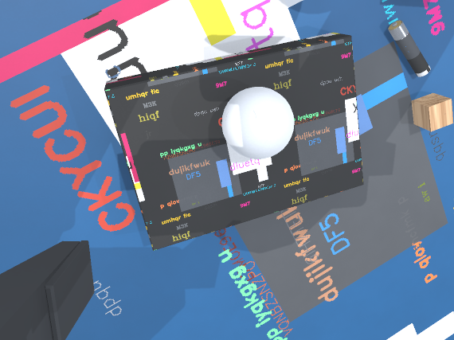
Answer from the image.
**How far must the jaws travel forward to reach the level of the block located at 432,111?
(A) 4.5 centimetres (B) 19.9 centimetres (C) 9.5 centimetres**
B

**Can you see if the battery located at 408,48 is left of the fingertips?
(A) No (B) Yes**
A

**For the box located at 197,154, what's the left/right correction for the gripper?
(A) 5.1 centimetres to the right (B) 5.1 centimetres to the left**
B

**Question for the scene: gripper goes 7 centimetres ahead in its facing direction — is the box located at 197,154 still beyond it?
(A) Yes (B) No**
A

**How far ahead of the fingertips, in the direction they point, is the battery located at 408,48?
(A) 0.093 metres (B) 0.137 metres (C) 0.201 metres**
C

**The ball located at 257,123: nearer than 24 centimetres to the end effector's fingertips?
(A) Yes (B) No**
A

